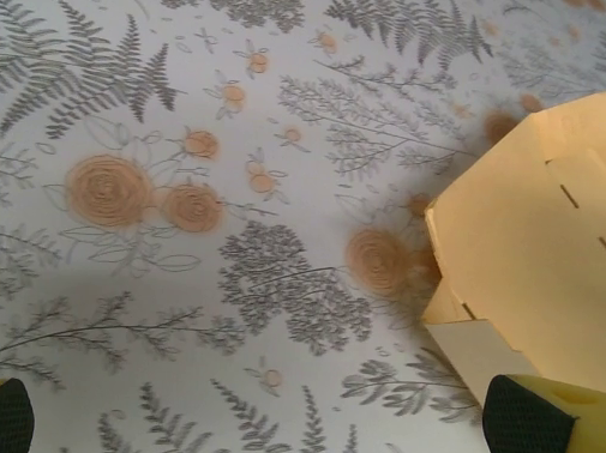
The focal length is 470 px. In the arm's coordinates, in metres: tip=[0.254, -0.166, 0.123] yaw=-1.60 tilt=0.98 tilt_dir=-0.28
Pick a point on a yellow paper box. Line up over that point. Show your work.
Yellow paper box: at (527, 230)
Going straight down, the gripper lands at: (159, 436)
Gap right in the image: about 0.218 m
Gap up in the image: about 0.120 m
Image right, in the arm's axes = (cos(yaw), sin(yaw)) = (cos(-1.60), sin(-1.60)) = (-0.029, -1.000)
Image up, in the arm's axes = (-sin(yaw), cos(yaw)) = (1.000, -0.029)
Move = gap right * image right + gap up * image up = 0.218 * (-0.029, -1.000) + 0.120 * (1.000, -0.029) = (0.114, -0.221) m
Target = tip + move = (0.254, -0.166) + (0.114, -0.221) = (0.368, -0.387) m
Distance to move = sqrt(0.114^2 + (-0.221)^2) = 0.249 m
Already lined up (within 0.02 m)? 0.249 >= 0.02, so no
